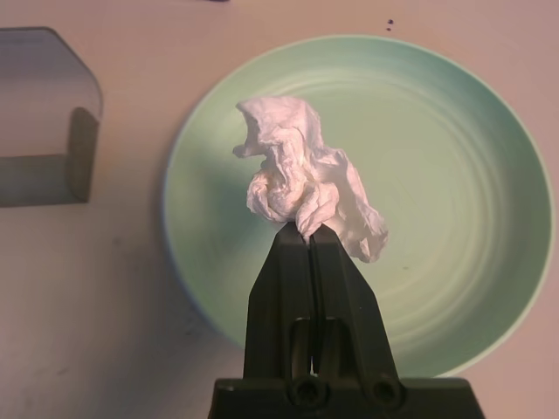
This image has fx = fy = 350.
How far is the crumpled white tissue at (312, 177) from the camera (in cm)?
12.3
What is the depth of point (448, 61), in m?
0.204
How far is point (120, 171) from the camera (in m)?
0.216
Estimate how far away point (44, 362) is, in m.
0.181
